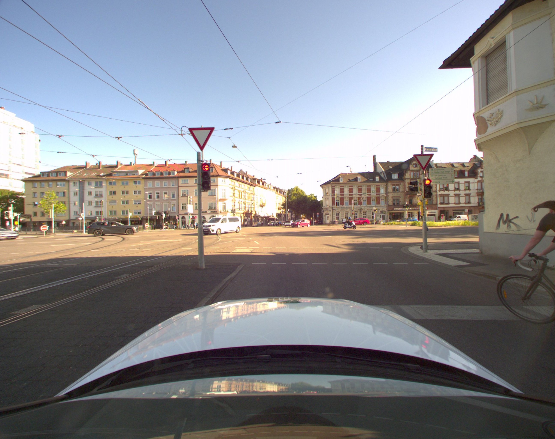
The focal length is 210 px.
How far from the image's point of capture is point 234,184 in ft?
207

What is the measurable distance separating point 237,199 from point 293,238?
51.6 m

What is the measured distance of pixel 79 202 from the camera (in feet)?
192

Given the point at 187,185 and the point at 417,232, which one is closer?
the point at 417,232

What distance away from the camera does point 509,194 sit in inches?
264

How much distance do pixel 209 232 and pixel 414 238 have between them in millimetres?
18256

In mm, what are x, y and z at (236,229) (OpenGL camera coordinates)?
(-5168, -1274, -23886)

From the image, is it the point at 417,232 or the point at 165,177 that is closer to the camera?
the point at 417,232

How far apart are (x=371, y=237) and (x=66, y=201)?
80.4 metres

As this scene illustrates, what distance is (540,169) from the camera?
589 cm

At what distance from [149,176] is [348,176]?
56.2 metres

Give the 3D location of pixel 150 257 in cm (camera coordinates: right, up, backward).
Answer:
(-534, -156, -845)

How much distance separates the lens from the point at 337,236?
16637 millimetres

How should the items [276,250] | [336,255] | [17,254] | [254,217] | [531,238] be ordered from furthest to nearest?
1. [254,217]
2. [17,254]
3. [276,250]
4. [336,255]
5. [531,238]

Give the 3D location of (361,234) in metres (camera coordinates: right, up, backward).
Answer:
(6.95, -1.42, -18.03)

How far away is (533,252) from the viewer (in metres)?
3.08

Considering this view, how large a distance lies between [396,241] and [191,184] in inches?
2235

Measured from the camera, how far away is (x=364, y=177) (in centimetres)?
5963

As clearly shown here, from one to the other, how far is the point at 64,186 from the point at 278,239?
78.9 meters

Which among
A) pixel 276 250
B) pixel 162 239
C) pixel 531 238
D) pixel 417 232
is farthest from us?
pixel 417 232

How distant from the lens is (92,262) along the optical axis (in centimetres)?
748

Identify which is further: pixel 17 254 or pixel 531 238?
pixel 17 254

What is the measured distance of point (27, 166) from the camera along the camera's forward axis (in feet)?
262
